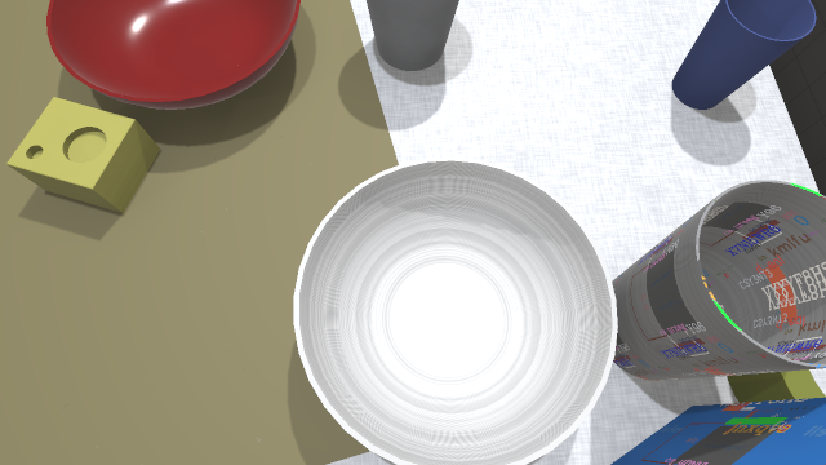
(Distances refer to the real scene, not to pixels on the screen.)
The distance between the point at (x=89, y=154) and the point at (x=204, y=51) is 13.2 centimetres.
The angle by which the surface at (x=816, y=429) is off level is 90 degrees.
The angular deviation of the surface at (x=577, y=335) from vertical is 32 degrees.
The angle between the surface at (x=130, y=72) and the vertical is 58 degrees.
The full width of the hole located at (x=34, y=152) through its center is 1.1 centimetres.
